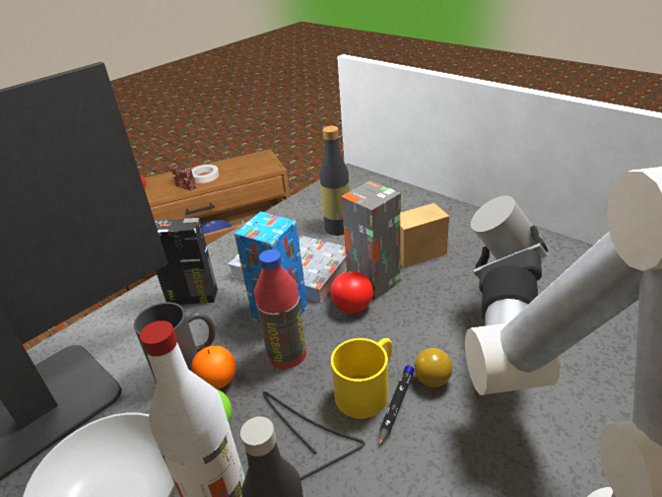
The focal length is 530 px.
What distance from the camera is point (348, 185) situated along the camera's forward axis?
1091 millimetres

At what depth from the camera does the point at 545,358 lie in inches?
23.14

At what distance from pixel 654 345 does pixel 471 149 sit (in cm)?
74.9

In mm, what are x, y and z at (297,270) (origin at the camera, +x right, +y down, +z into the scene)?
(-55, 37, 896)

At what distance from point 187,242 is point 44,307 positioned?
0.238 meters

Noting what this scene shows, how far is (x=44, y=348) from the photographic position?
0.926 metres

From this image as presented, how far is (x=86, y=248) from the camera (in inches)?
30.63

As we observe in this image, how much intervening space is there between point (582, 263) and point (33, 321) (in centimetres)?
71.7

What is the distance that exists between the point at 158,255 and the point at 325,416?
1.231 feet

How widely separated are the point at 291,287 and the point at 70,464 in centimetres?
37.0

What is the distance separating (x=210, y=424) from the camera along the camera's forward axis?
54.4 cm

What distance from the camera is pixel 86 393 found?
2.699ft

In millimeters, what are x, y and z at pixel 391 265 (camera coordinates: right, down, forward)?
(110, 31, 953)

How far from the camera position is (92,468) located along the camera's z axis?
2.342 ft

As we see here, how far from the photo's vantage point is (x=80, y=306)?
80.4cm

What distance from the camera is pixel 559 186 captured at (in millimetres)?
1037

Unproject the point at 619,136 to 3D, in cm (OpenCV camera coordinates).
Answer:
(50.6, -19.6, 91.5)
